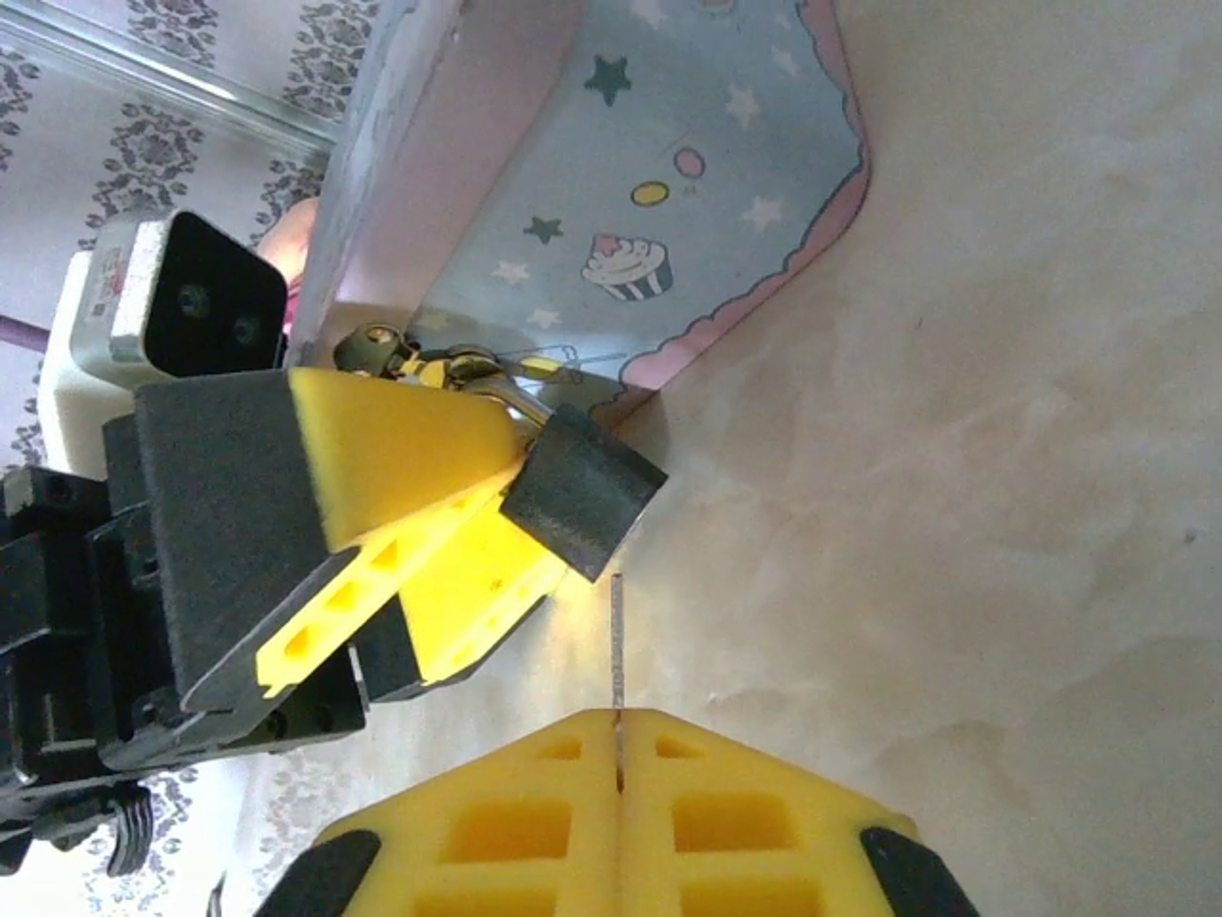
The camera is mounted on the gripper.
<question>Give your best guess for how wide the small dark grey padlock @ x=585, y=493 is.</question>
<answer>About 1.0 in.</answer>
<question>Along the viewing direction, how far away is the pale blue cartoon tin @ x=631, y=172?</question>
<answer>About 4.8 in.</answer>
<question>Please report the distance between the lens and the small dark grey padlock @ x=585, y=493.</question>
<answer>About 5.7 in.</answer>
